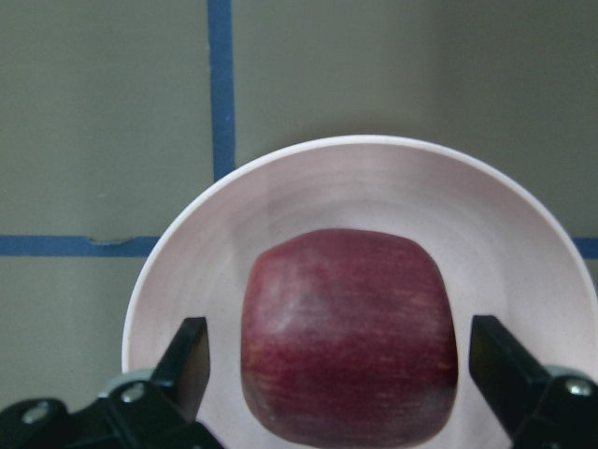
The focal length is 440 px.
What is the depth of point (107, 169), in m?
0.195
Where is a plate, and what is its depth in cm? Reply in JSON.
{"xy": [374, 179], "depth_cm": 17.8}
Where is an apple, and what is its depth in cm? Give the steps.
Position in the image: (351, 337)
Edges: (241, 338), (455, 338)
Apparent size = 455 - 241 = 214 px
Real size ≈ 6.3 cm
Depth = focal length × real size / apparent size = 440 × 6.3 / 214 = 13.0 cm
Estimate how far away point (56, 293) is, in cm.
20.7
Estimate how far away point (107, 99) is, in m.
0.189
